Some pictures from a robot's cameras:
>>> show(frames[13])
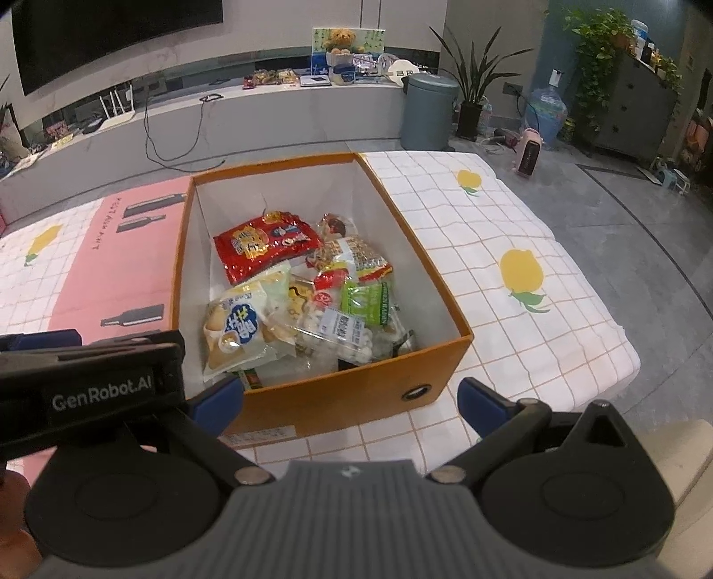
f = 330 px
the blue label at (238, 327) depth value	28 centimeters
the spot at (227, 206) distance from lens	39 centimeters
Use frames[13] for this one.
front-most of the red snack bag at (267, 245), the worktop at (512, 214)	the red snack bag
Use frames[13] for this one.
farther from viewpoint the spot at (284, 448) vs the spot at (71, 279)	the spot at (71, 279)
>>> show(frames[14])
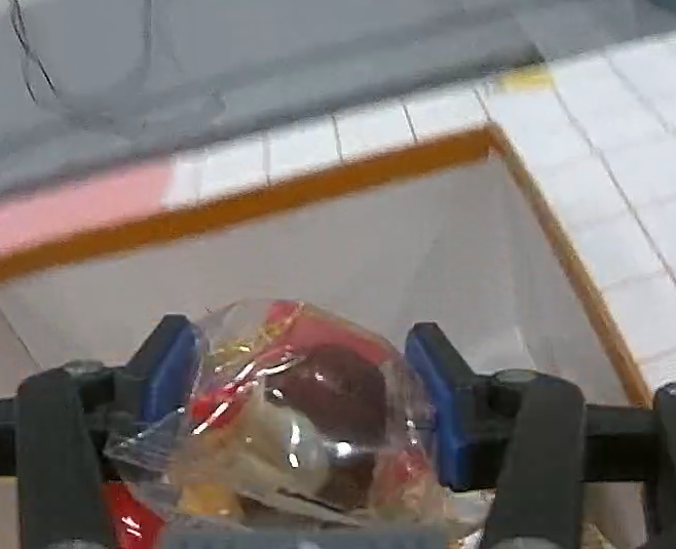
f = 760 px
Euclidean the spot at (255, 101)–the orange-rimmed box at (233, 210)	121 centimeters
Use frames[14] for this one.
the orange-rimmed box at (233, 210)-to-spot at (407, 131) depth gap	21 centimeters
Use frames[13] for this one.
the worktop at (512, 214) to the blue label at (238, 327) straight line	49 centimeters
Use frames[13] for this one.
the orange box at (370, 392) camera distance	23 centimeters
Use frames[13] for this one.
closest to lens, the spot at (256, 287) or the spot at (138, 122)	the spot at (256, 287)
